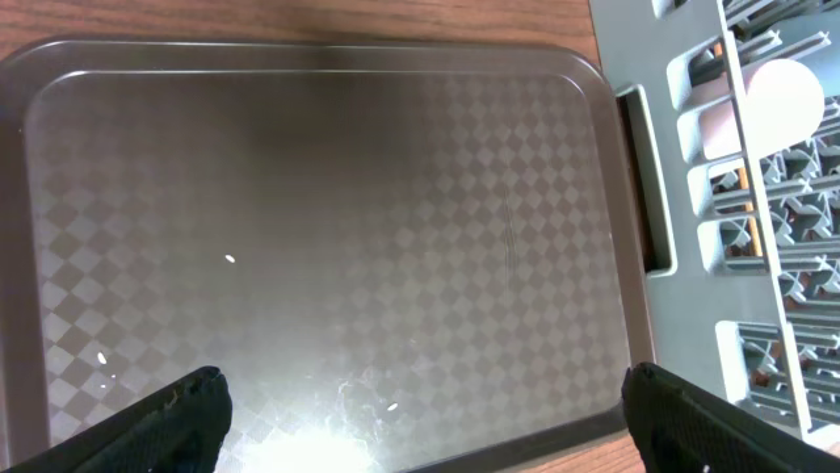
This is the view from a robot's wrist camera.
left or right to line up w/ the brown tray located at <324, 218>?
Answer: Left
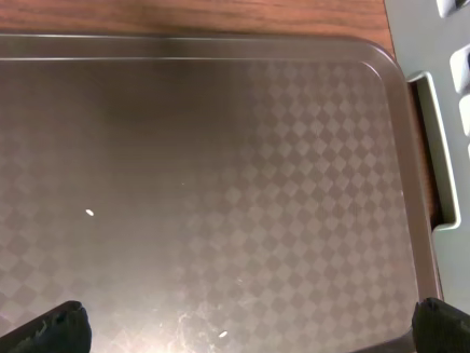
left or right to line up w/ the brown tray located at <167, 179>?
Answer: Left
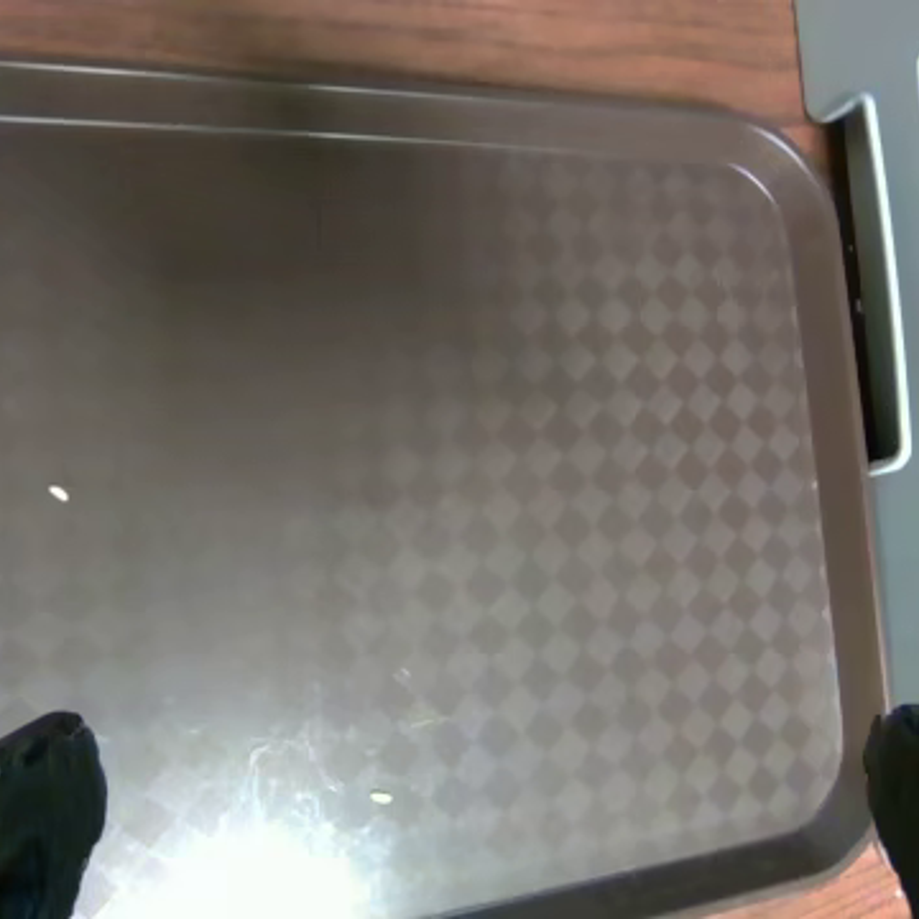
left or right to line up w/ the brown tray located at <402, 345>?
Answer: Left
